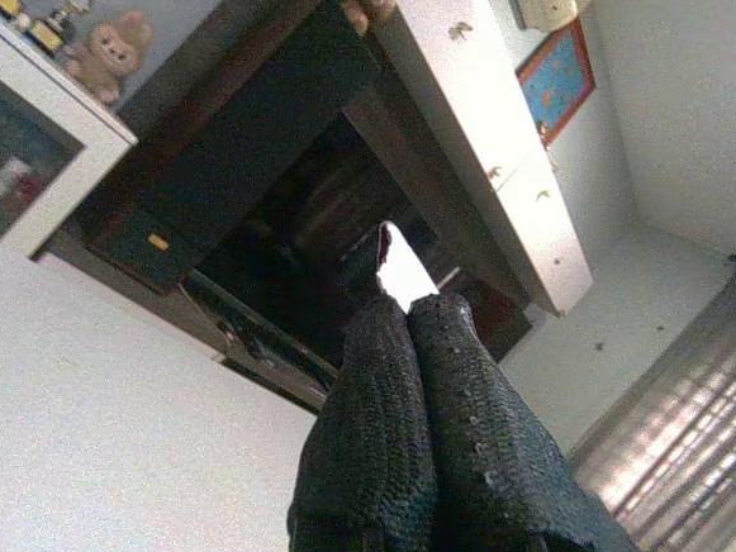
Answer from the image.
(1) How far does pixel (71, 32) lie from the point of view of this shot?
Solution: Roughly 1.187 m.
(2) I'm checking: pixel (91, 180) further than 0.42 m from the camera?
Solution: Yes.
(3) Find the distance between pixel (1, 141) and pixel (388, 232).
Solution: Roughly 1.056 m.
(4) Is pixel (79, 57) nearer than 3 m to the camera or not?
Solution: Yes.
